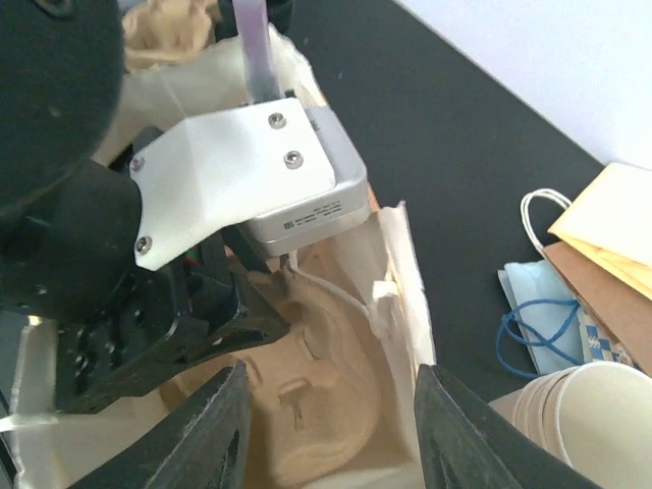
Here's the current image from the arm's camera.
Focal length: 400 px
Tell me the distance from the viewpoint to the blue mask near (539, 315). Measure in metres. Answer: 0.417 metres
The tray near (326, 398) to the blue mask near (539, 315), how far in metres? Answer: 0.293 metres
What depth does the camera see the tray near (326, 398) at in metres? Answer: 0.232 metres
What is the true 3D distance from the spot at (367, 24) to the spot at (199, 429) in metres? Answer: 0.693 metres
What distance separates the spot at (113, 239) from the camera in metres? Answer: 0.126 metres
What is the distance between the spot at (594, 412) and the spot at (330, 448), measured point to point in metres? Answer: 0.193 metres
